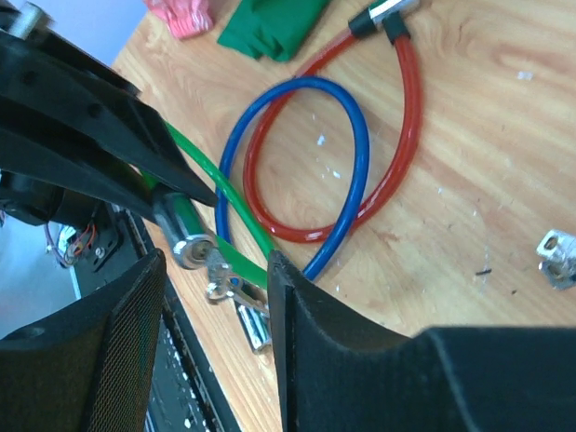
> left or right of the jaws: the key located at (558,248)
right
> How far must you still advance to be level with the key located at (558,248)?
54 mm
